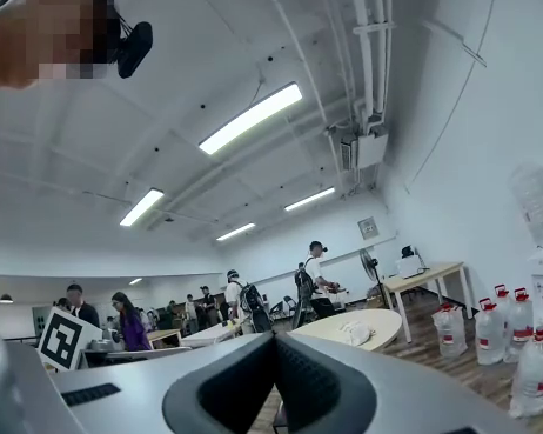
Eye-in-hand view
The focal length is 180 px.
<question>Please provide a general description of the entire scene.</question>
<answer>The photo shows a wide-angle view of a large white-walled room with long ceiling lights and exposed pipes, where several people are standing or working near tables. A black-and-white square marker is at the left, and large clear plastic bottles with red caps stand on the floor at the right. Dark gripper parts and a grey surface occupy the foreground.</answer>
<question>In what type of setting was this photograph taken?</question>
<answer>A large indoor workspace</answer>
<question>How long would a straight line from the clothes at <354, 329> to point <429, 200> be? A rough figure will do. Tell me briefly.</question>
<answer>Straight line: 10 feet.</answer>
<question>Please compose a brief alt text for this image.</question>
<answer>A wide-angle view past a dark gripper shows people working among tables in a bright, white-walled room.</answer>
